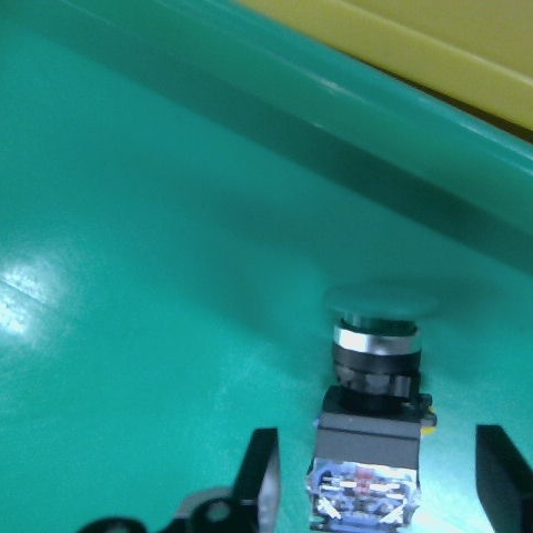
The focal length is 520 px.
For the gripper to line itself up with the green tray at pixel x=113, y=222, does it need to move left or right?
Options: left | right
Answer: left
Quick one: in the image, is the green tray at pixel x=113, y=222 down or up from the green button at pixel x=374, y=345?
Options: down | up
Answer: up
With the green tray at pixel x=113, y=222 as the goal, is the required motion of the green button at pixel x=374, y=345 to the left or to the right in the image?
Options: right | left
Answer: left
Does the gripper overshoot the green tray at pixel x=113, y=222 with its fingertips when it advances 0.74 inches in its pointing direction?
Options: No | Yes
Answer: No
